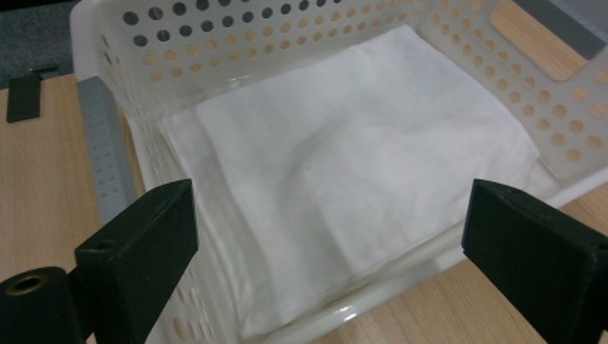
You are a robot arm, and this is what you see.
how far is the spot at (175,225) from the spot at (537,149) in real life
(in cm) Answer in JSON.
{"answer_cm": 24.6}
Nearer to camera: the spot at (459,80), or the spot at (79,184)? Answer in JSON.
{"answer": "spot at (79,184)"}
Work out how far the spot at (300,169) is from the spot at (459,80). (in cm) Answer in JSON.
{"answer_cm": 14.8}
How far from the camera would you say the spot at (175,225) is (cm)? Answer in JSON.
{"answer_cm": 8.2}
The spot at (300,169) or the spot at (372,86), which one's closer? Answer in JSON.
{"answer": "spot at (300,169)"}
